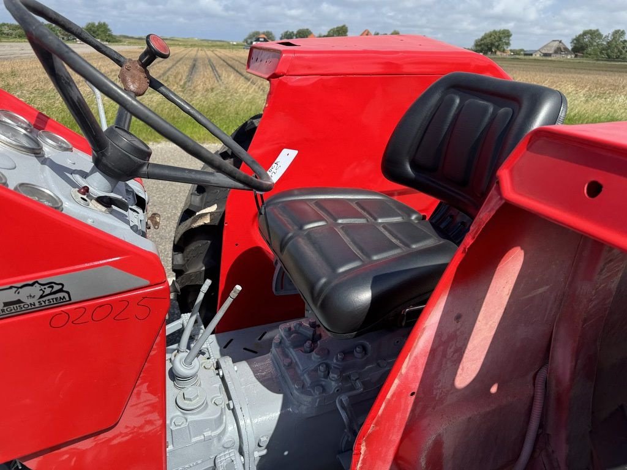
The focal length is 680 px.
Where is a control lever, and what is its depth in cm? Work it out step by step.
Pixel: (190, 358)
Opposite edges: (176, 385), (237, 286)
Apparent size = sqrt((237 - 176)**2 + (385 - 286)**2) = 116 px
True size ~ 24.4 cm
Distance from the camera = focal length * true size / apparent size = 680 * 24.4 / 116 = 143.0 cm
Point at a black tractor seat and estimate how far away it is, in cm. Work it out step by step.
Pixel: (387, 233)
Opposite edges: (304, 298), (537, 85)
Apparent size = sqrt((537 - 304)**2 + (298 - 85)**2) = 316 px
True size ~ 72.8 cm
Distance from the camera = focal length * true size / apparent size = 680 * 72.8 / 316 = 156.7 cm
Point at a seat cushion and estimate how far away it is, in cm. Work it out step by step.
Pixel: (353, 254)
Opposite edges: (259, 220), (436, 282)
Apparent size = sqrt((436 - 259)**2 + (282 - 220)**2) = 188 px
True size ~ 40.6 cm
Distance from the camera = focal length * true size / apparent size = 680 * 40.6 / 188 = 146.9 cm
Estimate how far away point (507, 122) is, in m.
1.52
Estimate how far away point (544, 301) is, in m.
1.22
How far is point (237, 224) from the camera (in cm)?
178.2
